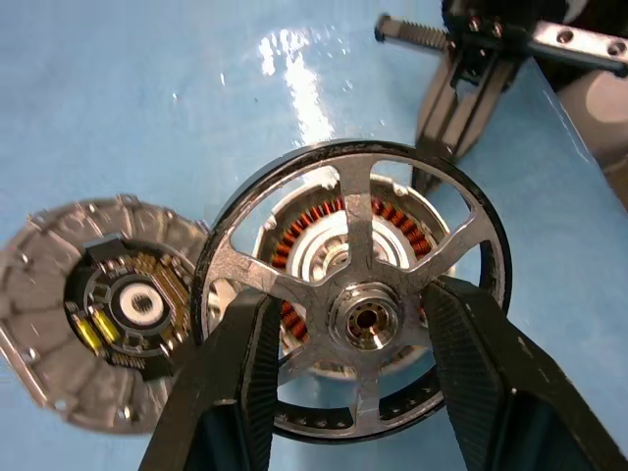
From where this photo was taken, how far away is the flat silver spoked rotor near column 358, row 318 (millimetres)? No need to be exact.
approx. 99 mm
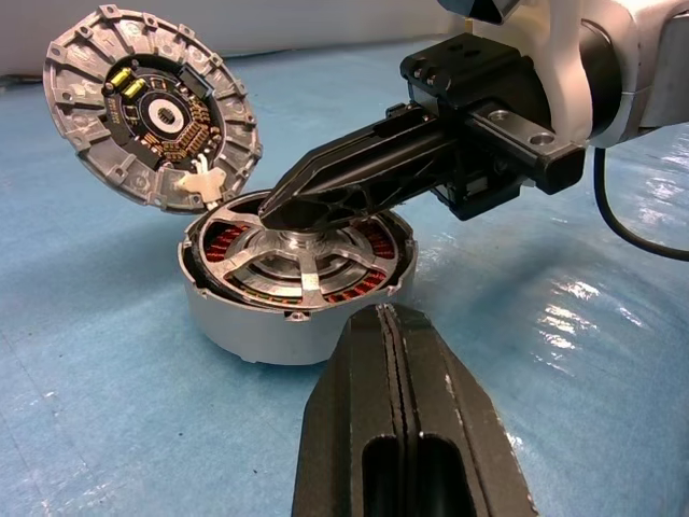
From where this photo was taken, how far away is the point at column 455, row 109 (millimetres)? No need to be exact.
approx. 135 mm
